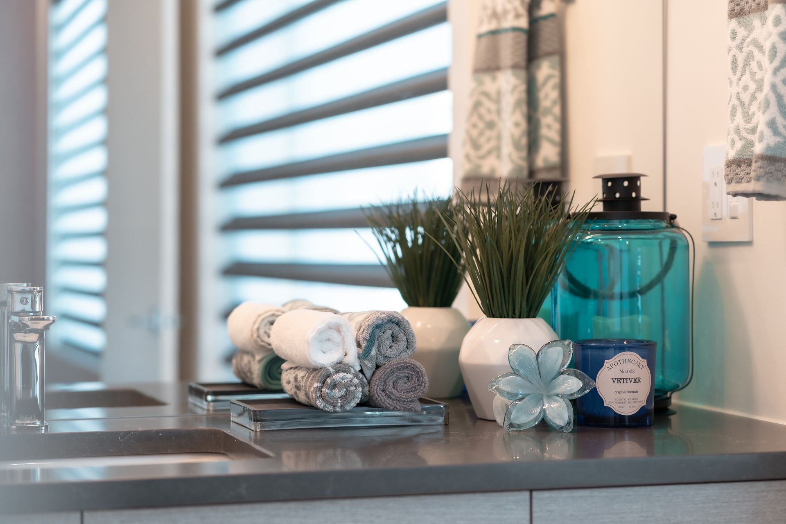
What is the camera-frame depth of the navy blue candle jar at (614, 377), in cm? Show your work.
Edge pixels: (614, 339), (614, 427)
Real size across the view ≈ 9.3 cm
Apparent size = 427 - 339 = 88 px
Focal length ≈ 1860 px
Distance = focal length × real size / apparent size = 1860 × 9.3 / 88 = 196.6 cm
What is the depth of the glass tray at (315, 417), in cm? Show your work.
Edge pixels: (230, 415), (447, 409)
Real size across the view ≈ 23.0 cm
Apparent size = √((447 - 230)² + (415 - 409)²) = 217 px
Distance = focal length × real size / apparent size = 1860 × 23.0 / 217 = 197.1 cm
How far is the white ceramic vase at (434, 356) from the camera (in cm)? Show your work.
Edge pixels: (435, 307), (435, 398)
Real size across the view ≈ 10.7 cm
Apparent size = 398 - 307 = 91 px
Distance = focal length × real size / apparent size = 1860 × 10.7 / 91 = 218.7 cm
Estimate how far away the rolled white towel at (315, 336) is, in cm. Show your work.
Edge pixels: (270, 337), (355, 342)
Real size across the view ≈ 9.0 cm
Apparent size = √((355 - 270)² + (342 - 337)²) = 85 px
Distance = focal length × real size / apparent size = 1860 × 9.0 / 85 = 196.9 cm
